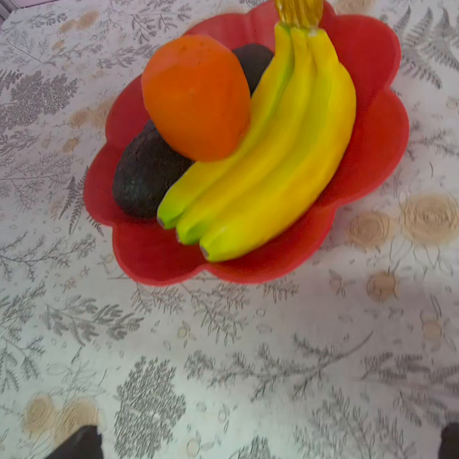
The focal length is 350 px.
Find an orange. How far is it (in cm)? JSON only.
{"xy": [196, 89], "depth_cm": 21.5}
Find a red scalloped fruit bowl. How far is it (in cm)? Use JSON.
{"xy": [155, 259], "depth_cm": 23.5}
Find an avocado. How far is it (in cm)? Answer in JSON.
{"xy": [151, 167], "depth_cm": 25.8}
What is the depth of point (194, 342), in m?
0.25
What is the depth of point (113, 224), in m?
0.25
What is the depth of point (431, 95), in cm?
27.4
